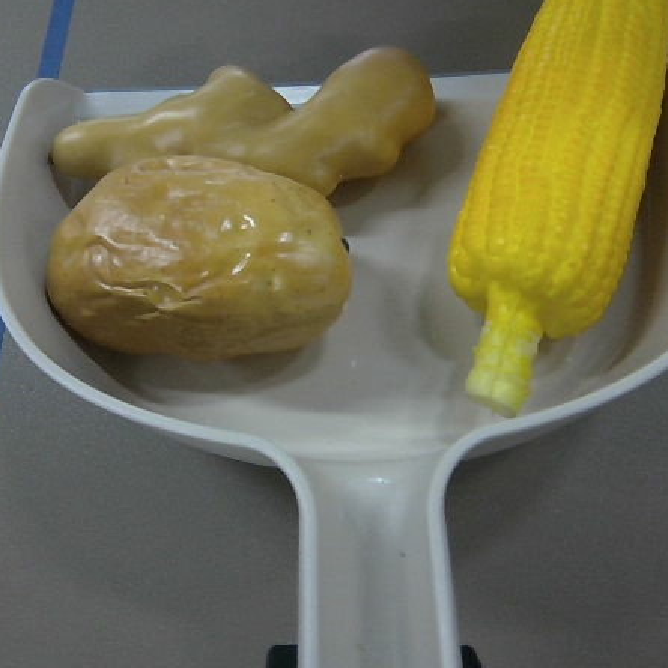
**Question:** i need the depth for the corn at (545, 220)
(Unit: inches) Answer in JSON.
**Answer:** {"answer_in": 7.4}

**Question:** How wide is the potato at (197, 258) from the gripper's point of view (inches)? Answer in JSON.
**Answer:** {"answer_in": 2.3}

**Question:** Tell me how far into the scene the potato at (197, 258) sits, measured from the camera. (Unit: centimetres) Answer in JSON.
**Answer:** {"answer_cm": 18.5}

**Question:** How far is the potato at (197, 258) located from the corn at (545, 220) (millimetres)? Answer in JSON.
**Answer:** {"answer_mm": 94}

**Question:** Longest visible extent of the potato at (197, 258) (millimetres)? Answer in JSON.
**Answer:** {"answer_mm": 85}

